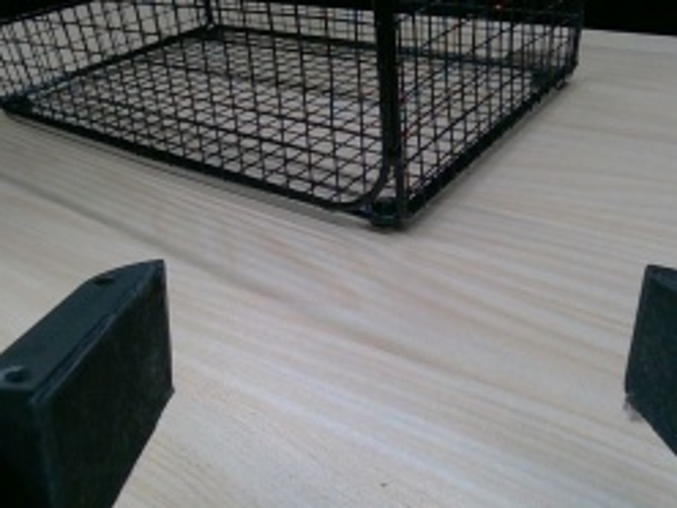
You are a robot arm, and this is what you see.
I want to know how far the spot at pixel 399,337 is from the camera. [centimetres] 19.3 cm, roughly.
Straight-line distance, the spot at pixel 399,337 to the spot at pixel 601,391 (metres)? I get 0.061 m.
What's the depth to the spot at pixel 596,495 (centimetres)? I'd estimate 14.2 cm.
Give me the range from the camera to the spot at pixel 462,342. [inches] It's 7.4 in away.
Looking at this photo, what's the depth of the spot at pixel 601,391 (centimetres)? It's roughly 16.7 cm from the lens.
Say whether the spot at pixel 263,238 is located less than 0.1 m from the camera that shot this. no
